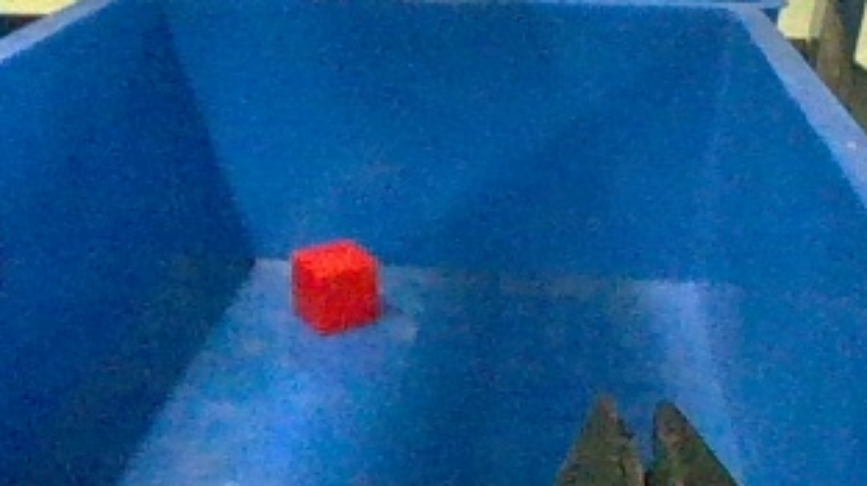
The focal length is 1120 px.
> Find the true width of the small glossy red magnetic cube.
A) 97 millimeters
B) 46 millimeters
C) 67 millimeters
B) 46 millimeters
